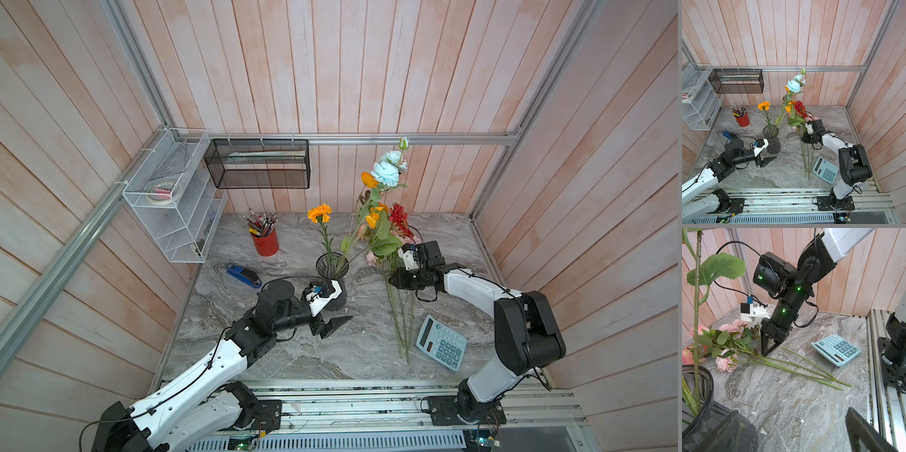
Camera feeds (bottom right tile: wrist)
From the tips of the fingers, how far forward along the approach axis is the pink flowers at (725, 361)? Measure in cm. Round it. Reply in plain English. Measured along the approach axis, the fingertips are short of the pink flowers at (725, 361) by 27 cm.
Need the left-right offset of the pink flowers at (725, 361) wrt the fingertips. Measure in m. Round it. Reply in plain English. The side offset from the fingertips to the pink flowers at (725, 361) works out to 0.21 m to the left.
